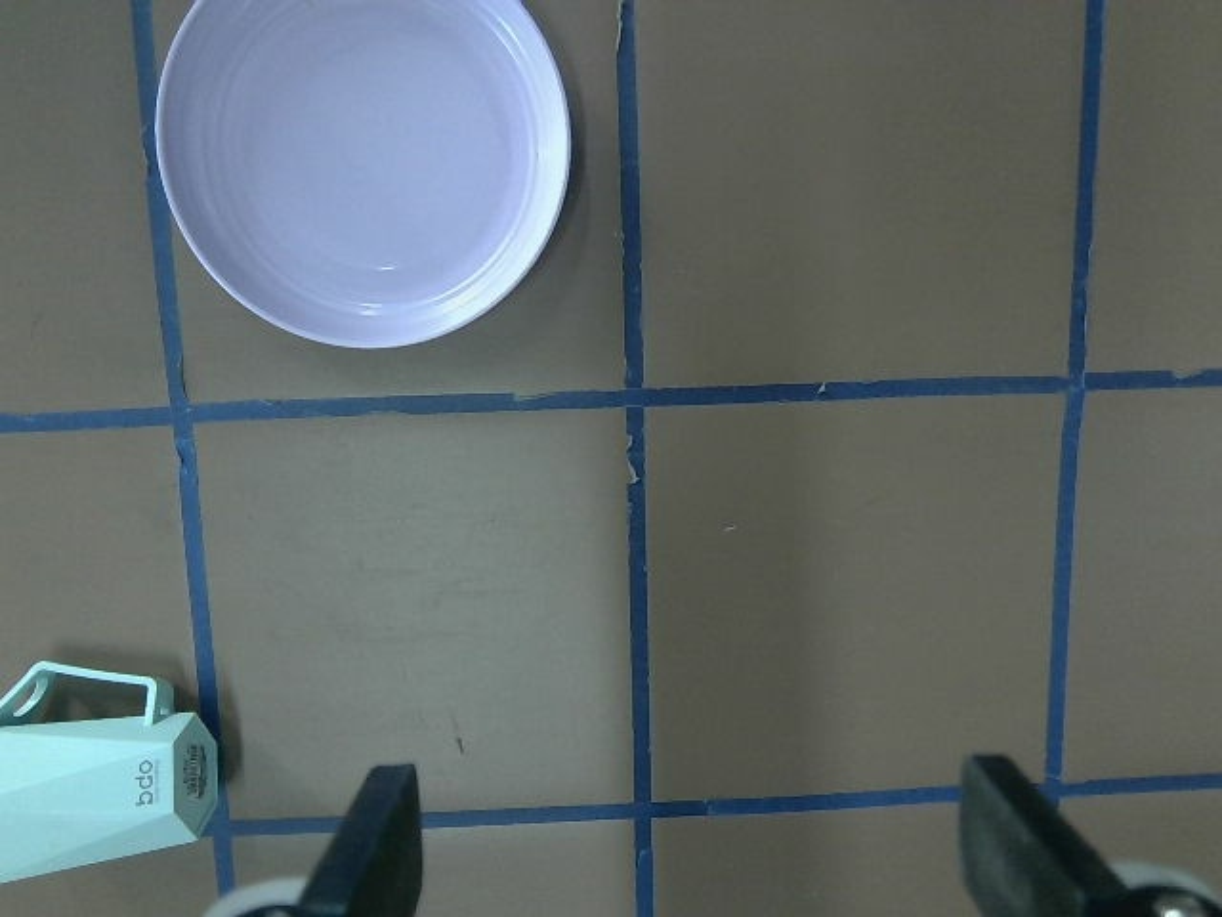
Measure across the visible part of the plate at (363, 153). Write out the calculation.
Physical size ~ 19.9 cm
Edge pixels: (161, 173), (568, 173)
Apparent size = 568 - 161 = 407 px
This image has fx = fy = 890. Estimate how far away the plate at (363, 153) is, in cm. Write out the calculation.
Depth = focal length * physical size / apparent size = 890 * 19.9 / 407 = 43.5 cm
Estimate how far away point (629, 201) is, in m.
0.462
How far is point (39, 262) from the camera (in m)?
0.458
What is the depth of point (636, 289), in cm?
47.0
